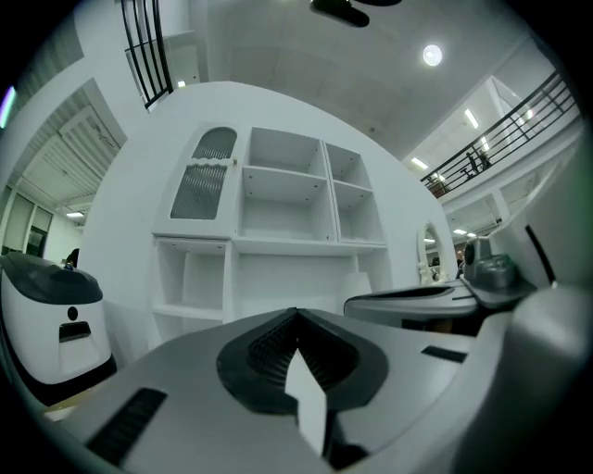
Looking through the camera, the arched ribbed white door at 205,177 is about 0.46 m away.
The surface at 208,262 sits 0.60 m from the camera.
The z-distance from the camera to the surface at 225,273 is 0.42 m.
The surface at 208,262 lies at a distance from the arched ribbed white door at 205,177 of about 0.38 m.
